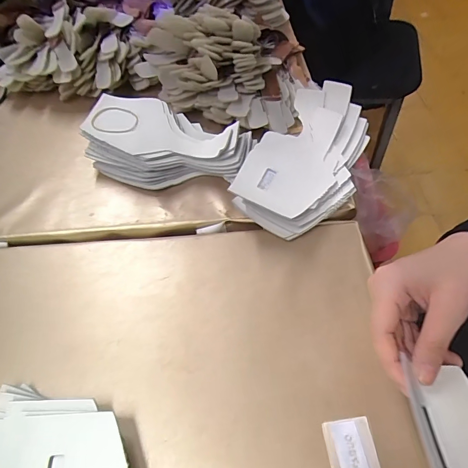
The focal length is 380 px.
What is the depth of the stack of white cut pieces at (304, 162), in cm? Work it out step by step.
Edges: (351, 86), (250, 218)
Physical size ~ 18.8 cm
Size in the image = sqrt((351 - 250)**2 + (218 - 86)**2) = 166 px
Depth = focal length * physical size / size in the image = 380 * 18.8 / 166 = 43.0 cm
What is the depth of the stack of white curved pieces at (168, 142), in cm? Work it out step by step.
Edges: (81, 124), (239, 169)
Physical size ~ 19.3 cm
Size in the image = sqrt((239 - 81)**2 + (169 - 124)**2) = 164 px
Depth = focal length * physical size / size in the image = 380 * 19.3 / 164 = 44.7 cm
